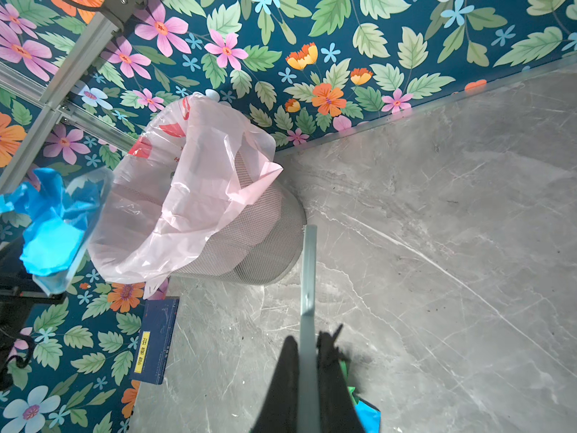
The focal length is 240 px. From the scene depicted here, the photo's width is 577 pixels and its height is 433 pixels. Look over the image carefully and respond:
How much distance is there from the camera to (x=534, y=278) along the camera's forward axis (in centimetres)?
28.1

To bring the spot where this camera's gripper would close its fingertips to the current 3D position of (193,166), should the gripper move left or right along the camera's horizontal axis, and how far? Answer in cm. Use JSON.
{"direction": "left", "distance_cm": 11.3}

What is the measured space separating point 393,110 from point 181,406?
2.481 feet

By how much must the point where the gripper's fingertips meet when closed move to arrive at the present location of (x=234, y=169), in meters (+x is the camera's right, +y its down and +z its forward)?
(-0.072, -0.106, 0.222)

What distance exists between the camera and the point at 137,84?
1.803ft

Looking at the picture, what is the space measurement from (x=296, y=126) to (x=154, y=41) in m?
0.31

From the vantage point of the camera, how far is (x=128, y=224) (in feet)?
1.43

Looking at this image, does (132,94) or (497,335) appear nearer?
(497,335)

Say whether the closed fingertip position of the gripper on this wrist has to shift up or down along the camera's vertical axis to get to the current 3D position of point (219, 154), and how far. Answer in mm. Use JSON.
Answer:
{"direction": "up", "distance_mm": 121}

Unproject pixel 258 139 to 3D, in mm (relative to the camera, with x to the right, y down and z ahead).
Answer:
(-41, -106, 354)

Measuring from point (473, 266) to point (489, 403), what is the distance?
0.486 ft

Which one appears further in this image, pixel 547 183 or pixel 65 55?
pixel 65 55

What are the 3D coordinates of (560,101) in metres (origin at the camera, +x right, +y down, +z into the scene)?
(0.387, -0.154, 0.317)

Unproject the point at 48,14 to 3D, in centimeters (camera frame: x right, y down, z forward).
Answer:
(-41.4, -32.7, 43.3)

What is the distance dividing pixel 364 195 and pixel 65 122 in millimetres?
777

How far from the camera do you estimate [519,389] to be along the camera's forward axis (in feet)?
0.86

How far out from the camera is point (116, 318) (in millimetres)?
720

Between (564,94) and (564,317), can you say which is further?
(564,94)

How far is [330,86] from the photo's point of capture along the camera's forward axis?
46.9cm

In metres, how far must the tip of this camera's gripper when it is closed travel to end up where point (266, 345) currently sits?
0.43

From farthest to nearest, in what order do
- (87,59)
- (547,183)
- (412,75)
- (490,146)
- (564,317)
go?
(87,59) → (412,75) → (490,146) → (547,183) → (564,317)

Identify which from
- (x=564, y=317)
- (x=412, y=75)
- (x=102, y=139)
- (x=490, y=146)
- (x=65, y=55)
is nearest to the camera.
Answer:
(x=564, y=317)

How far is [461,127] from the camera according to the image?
1.272 feet

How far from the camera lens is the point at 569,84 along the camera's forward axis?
12.47 inches

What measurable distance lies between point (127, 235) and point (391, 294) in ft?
1.45

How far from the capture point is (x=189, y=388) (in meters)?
0.56

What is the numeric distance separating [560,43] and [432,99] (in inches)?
6.91
